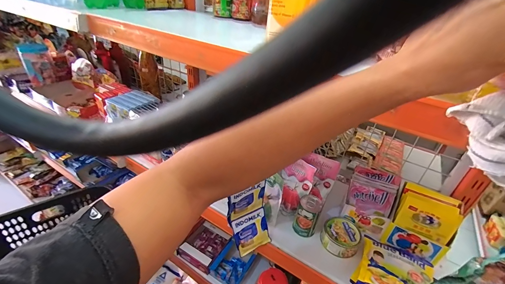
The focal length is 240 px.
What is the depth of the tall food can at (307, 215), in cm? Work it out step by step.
Edges: (313, 195), (300, 236)
Physical span ≈ 9.7 cm
Span in the image = √((313 - 300)² + (236 - 195)²) = 43 px
Distance = focal length · physical span / span in the image = 240 · 9.7 / 43 = 54.1 cm
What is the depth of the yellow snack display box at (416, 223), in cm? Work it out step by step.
Edges: (437, 192), (410, 253)
Physical span ≈ 14.5 cm
Span in the image = √((437 - 410)² + (253 - 192)²) = 67 px
Distance = focal length · physical span / span in the image = 240 · 14.5 / 67 = 51.9 cm
